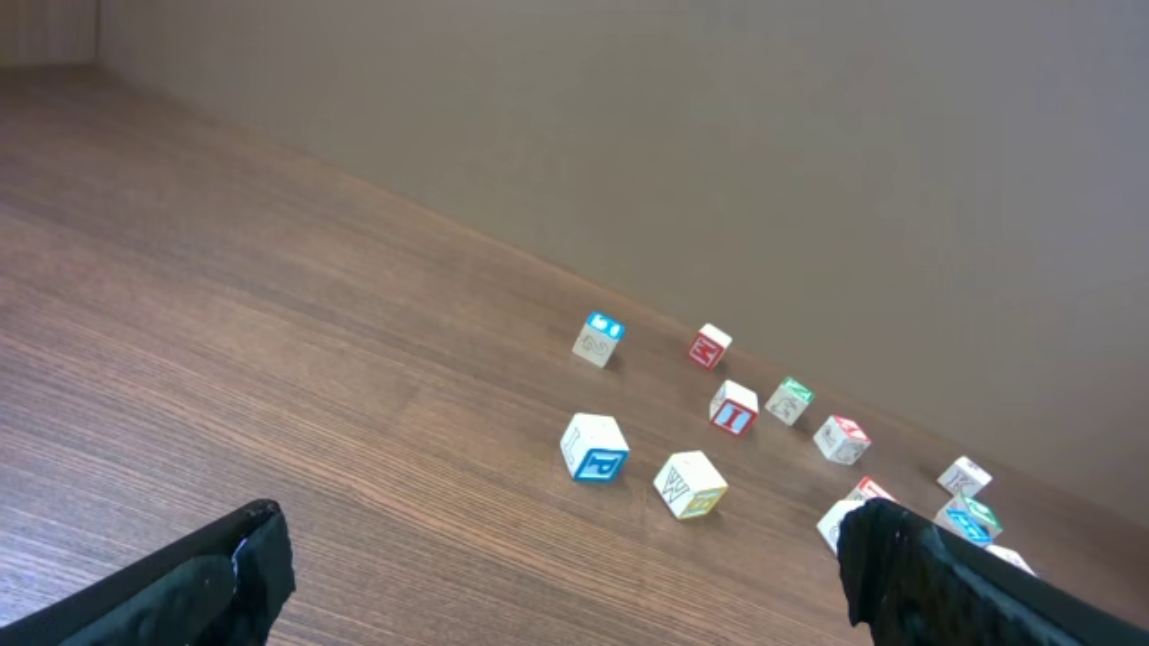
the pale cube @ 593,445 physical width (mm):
42
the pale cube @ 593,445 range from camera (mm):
354
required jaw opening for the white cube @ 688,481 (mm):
42
